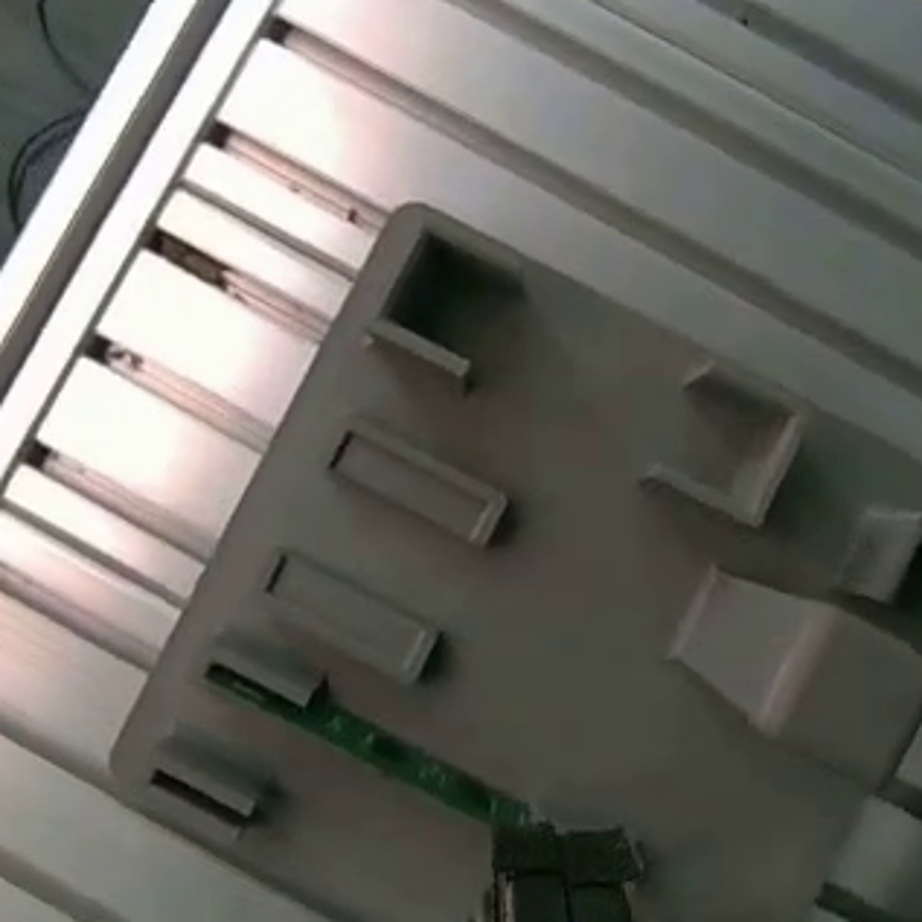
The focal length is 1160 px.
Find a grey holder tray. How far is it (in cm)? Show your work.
Pixel: (545, 565)
Opposite edges: (250, 482), (860, 803)
Size in pixels = sqrt((860 - 250)^2 + (803 - 482)^2) = 689 px
Real size ≈ 21.6 cm
Depth = focal length * real size / size in pixels = 1160 * 21.6 / 689 = 36.4 cm
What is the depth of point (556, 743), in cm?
35.9
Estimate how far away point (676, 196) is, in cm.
37.2
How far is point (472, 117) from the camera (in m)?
0.37
